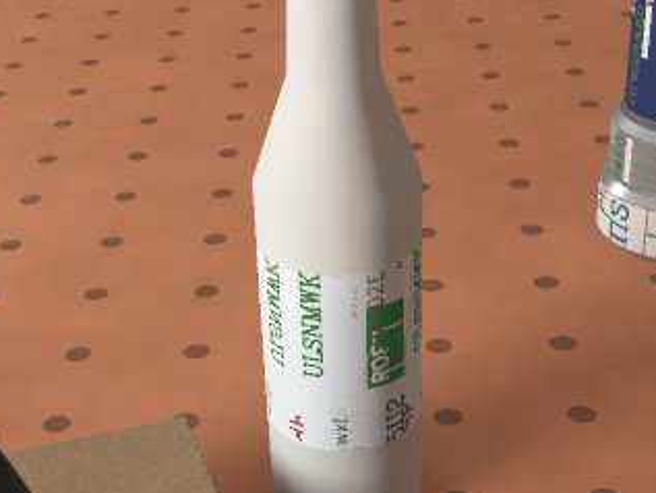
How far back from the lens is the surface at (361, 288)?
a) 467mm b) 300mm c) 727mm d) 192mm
a
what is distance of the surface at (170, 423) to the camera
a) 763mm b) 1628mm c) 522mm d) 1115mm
c
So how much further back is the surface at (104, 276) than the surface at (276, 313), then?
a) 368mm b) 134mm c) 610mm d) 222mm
d
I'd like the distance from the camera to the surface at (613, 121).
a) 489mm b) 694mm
b
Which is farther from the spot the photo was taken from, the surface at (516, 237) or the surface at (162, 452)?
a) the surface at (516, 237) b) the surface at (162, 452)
a
